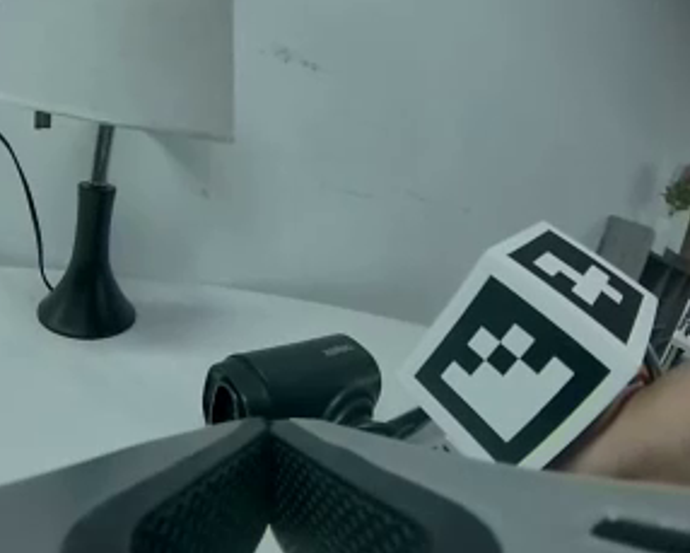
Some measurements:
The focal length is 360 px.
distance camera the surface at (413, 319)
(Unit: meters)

0.694

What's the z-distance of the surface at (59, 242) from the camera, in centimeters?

35.2

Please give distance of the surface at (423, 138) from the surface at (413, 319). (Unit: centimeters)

32.7

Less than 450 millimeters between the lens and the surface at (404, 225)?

No

